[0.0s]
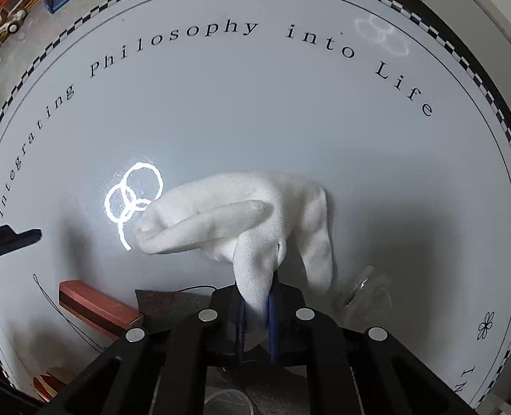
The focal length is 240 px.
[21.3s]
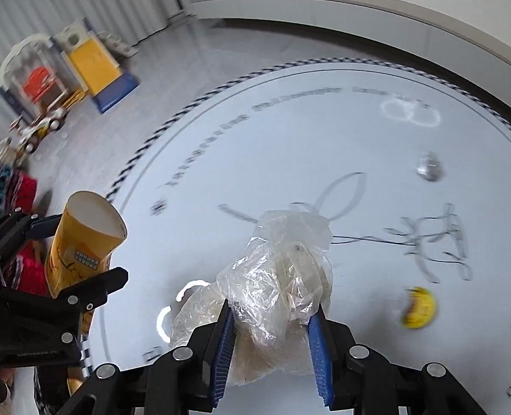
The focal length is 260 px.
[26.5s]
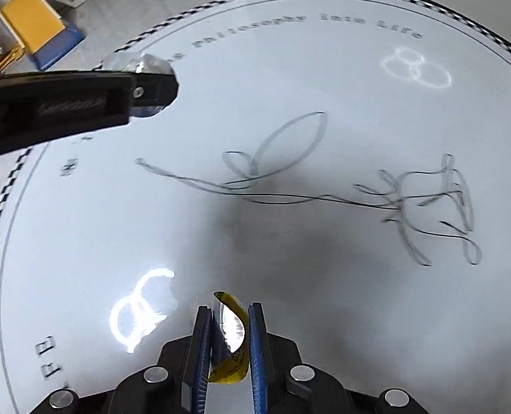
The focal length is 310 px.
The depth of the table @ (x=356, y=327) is 16.6 centimetres.
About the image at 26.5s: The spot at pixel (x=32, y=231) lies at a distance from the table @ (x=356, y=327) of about 29.7 centimetres.
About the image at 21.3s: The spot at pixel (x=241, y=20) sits 193.3 centimetres from the camera.
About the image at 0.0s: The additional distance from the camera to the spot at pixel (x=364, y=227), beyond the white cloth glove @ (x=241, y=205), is 2.8 centimetres.
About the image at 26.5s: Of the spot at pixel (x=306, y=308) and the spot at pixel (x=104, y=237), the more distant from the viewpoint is the spot at pixel (x=104, y=237).
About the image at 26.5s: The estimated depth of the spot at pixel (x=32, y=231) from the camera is 24.8 centimetres.
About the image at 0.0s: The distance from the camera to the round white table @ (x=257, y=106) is 12.8 centimetres.
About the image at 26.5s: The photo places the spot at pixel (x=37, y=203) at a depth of 26.5 centimetres.
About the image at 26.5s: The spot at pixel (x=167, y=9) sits 134.4 centimetres from the camera.
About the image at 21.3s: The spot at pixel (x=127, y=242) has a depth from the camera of 32.1 centimetres.
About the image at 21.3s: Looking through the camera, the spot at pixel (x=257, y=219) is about 28.9 centimetres away.
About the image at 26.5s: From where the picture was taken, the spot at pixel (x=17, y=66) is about 163.3 centimetres away.
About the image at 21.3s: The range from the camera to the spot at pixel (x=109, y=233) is 13.3 centimetres.
